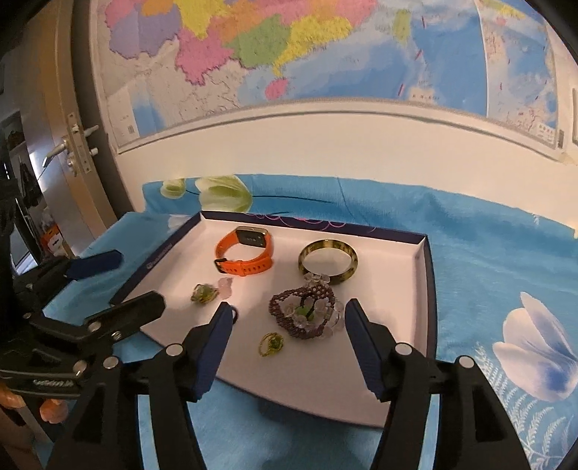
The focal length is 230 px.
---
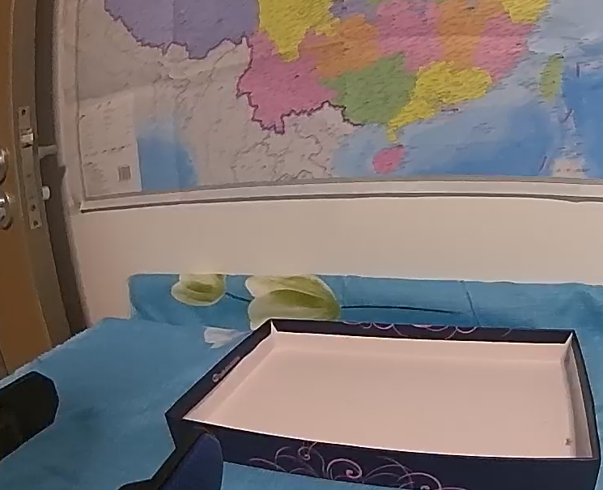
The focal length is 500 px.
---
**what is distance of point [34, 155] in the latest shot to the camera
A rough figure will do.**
about 622 millimeters

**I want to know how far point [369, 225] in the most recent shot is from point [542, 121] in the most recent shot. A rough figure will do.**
about 216 millimeters

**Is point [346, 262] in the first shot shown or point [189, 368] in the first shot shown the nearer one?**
point [189, 368] in the first shot shown

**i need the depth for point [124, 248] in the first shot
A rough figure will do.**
about 320 millimeters

